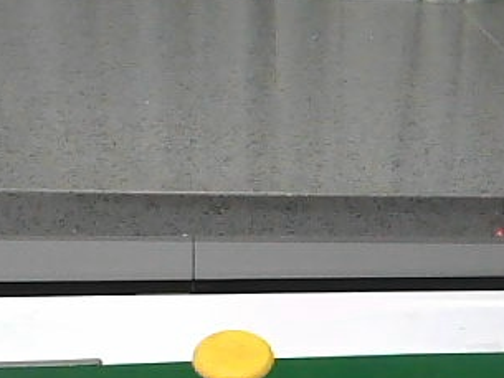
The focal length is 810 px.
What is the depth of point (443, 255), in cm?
68.6
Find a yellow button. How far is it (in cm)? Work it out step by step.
Position in the image: (235, 359)
Endpoints: (194, 359), (273, 359)
Apparent span = 273 - 194 = 79 px
Real span ≈ 3.8 cm
Depth = focal length · real span / apparent span = 810 · 3.8 / 79 = 39.0 cm
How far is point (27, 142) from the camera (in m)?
0.672
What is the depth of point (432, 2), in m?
1.223
